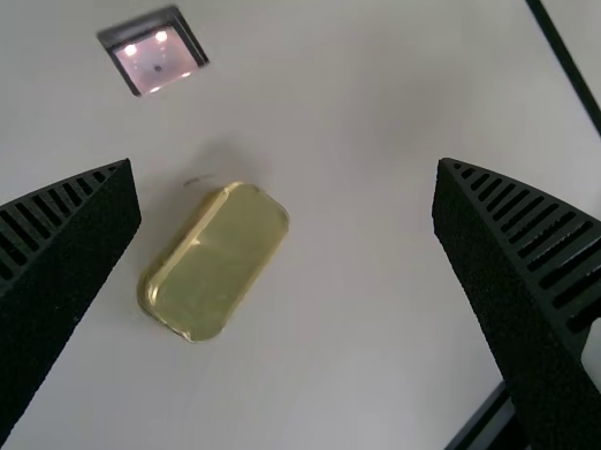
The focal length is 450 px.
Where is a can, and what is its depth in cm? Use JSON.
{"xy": [217, 264], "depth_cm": 25.6}
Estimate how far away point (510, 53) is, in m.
0.47
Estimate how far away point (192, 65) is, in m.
0.33
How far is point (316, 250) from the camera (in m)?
0.34
